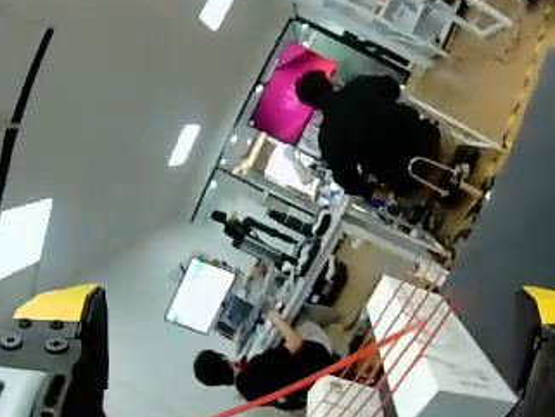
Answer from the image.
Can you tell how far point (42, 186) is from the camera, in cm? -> Roughly 231.3 cm.
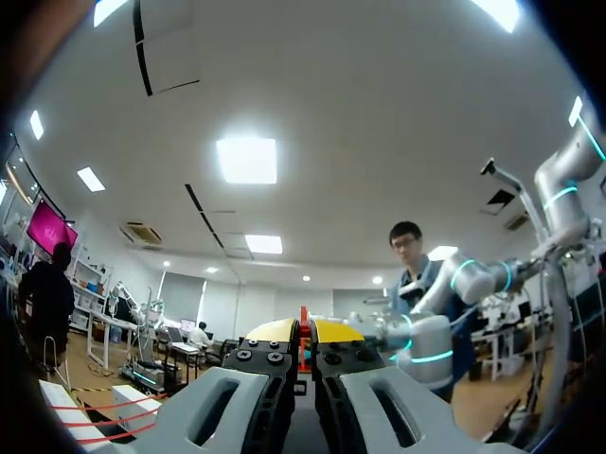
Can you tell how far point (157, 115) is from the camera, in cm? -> Roughly 125.6 cm.
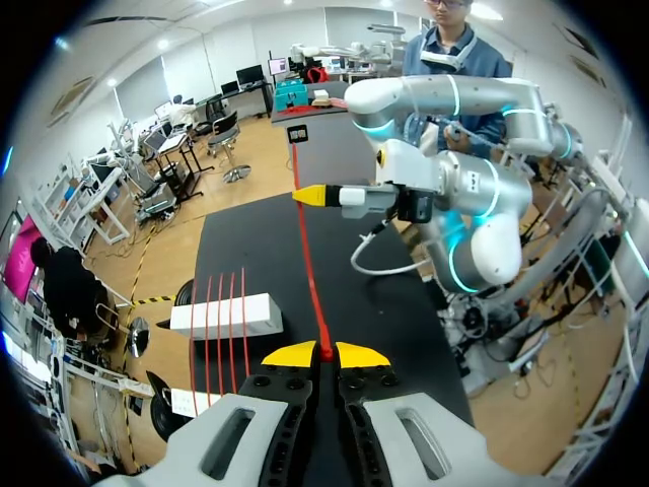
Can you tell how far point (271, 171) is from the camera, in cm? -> Roughly 237.3 cm.
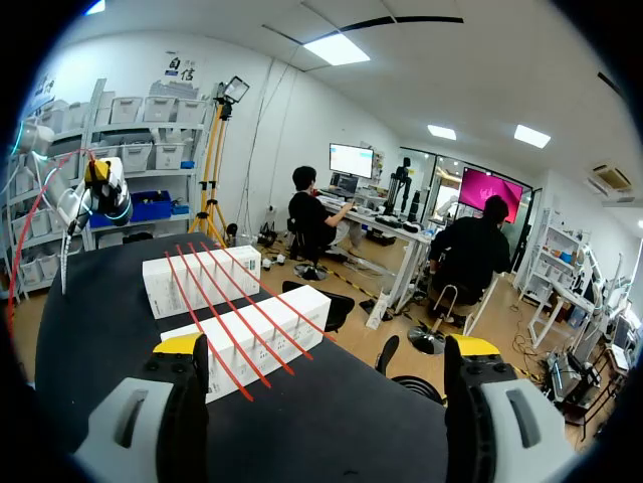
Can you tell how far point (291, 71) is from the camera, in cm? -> Roughly 226.5 cm.
